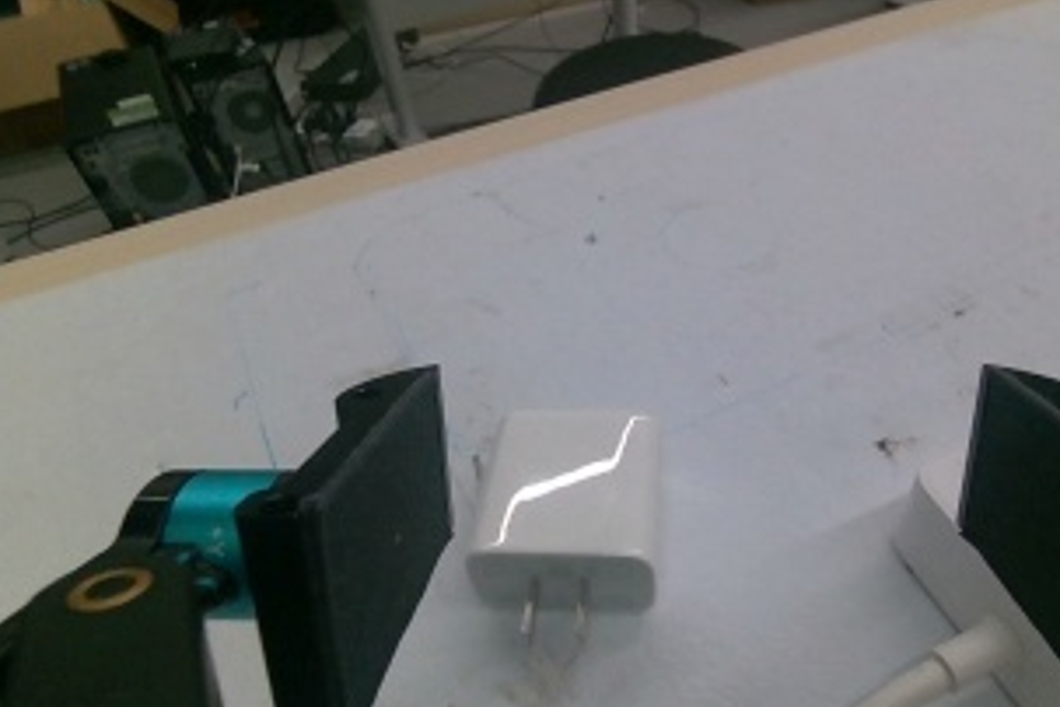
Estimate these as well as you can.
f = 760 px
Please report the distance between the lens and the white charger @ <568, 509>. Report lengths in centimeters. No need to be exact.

19 cm.

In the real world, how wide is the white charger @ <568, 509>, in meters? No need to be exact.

0.04 m.

